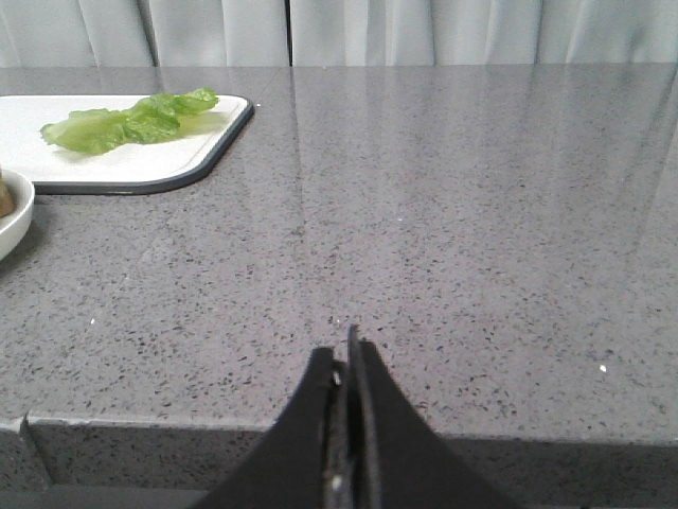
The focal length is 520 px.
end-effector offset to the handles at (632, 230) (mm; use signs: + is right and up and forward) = Not in the image
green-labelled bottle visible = No
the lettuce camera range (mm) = 452
